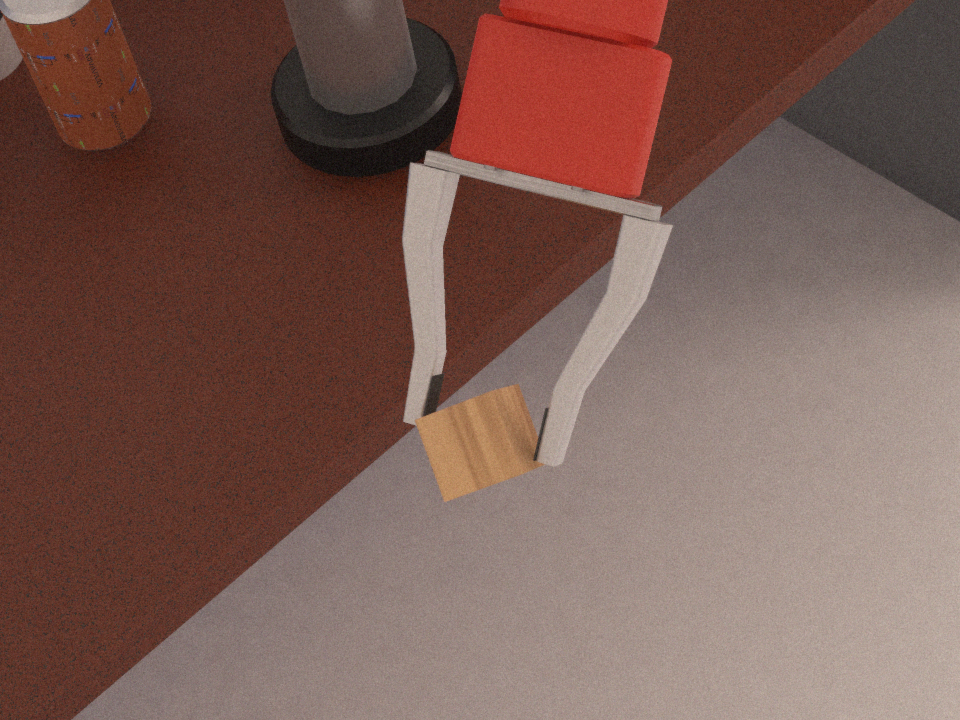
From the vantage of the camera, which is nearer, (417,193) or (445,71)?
(417,193)

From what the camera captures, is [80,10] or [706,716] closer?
[80,10]

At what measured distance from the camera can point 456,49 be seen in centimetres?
114.4

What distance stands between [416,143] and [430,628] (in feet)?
2.08

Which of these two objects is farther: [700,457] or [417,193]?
[700,457]

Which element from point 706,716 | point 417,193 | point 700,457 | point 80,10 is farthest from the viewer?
point 700,457

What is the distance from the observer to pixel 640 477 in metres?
1.64

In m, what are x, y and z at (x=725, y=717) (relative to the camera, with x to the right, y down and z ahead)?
(0.218, 0.317, 1.478)

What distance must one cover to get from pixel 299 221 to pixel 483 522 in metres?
0.63

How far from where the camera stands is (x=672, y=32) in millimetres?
1127

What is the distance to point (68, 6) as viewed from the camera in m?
1.04

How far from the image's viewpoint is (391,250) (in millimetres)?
1043

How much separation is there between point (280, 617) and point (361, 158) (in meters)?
0.66

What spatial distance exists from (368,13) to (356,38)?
1.8 cm

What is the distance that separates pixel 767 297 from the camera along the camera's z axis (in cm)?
175.0

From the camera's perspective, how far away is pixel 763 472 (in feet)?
5.33

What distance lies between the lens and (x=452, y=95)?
1.08 m

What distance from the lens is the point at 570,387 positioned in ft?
1.99

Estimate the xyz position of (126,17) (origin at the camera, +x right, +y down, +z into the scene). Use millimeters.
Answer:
(-257, -249, 1210)

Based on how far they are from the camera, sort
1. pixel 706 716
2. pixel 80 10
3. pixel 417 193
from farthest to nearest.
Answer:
pixel 706 716
pixel 80 10
pixel 417 193

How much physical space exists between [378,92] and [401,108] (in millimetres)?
19

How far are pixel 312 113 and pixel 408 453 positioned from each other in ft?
2.19

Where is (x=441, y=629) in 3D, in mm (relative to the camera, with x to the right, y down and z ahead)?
(-36, 254, 1567)
